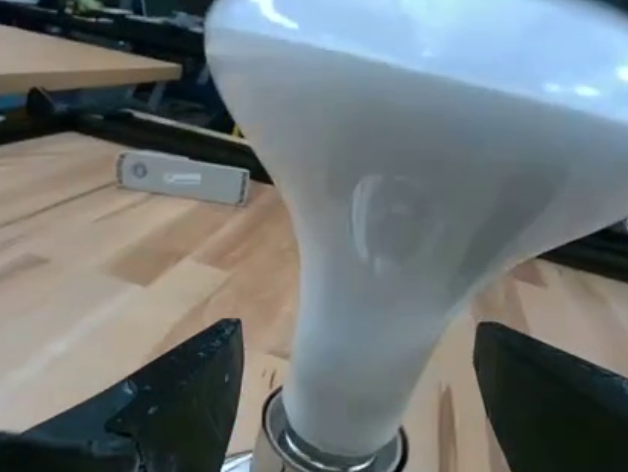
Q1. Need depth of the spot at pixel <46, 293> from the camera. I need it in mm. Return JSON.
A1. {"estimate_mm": 280}

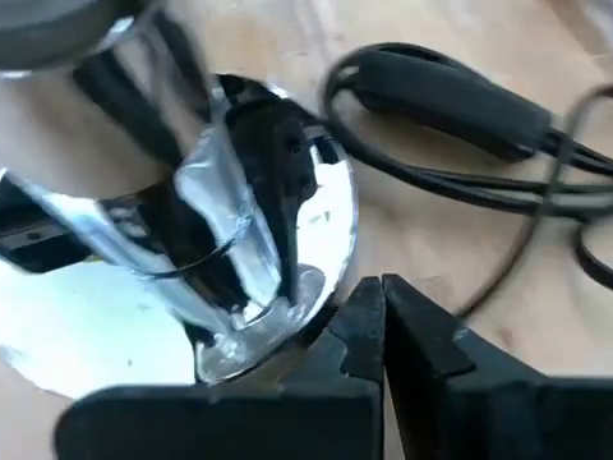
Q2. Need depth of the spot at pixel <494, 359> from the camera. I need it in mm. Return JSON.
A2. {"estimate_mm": 61}

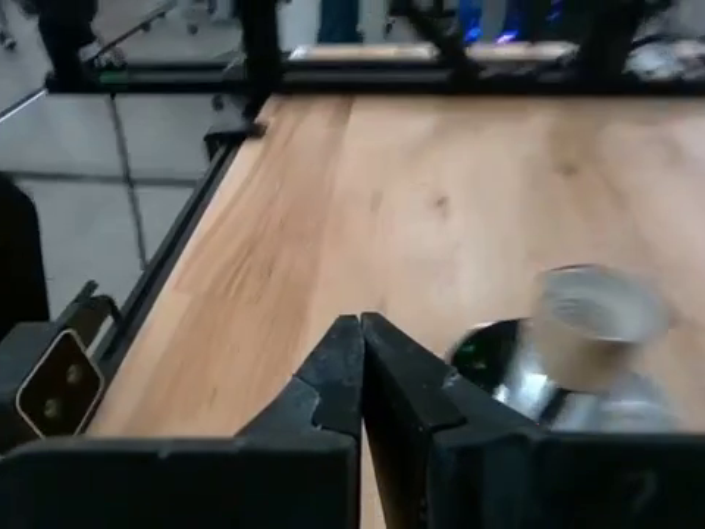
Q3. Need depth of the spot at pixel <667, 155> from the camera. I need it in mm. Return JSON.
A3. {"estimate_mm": 450}

